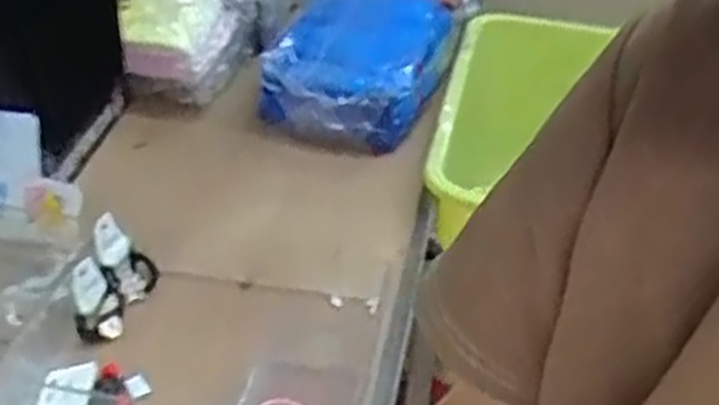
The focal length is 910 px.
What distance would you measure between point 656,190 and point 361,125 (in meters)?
0.827

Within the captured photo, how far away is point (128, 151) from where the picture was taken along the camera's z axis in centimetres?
105.1

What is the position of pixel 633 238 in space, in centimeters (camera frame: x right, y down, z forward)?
(7.5, 1.0, 25.0)

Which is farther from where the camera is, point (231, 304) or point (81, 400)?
point (231, 304)

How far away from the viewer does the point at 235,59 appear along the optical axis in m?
1.147

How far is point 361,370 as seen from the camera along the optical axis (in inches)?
32.38

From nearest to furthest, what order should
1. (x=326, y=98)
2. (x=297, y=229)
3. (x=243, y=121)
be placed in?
(x=297, y=229) → (x=326, y=98) → (x=243, y=121)

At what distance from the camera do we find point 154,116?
110.0cm

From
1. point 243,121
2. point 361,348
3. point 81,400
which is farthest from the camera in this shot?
point 243,121

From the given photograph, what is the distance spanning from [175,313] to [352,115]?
1.084 ft

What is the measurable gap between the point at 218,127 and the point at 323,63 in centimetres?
15.2

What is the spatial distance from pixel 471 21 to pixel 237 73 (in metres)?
0.361

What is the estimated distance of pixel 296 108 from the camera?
1.064 m

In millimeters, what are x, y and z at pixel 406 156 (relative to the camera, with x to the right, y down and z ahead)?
(54, -53, 1050)

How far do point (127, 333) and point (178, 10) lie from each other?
18.05 inches

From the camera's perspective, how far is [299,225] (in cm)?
94.8

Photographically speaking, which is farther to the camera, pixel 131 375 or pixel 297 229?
pixel 297 229

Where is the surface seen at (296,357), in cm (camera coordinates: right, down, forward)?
(-5.7, 13.9, 82.3)

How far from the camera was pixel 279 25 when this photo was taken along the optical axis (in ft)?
4.122

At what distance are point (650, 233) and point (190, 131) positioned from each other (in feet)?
2.996

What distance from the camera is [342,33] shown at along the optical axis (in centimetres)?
118.4

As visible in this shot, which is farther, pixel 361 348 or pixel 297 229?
pixel 297 229

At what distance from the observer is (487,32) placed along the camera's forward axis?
130.4 centimetres
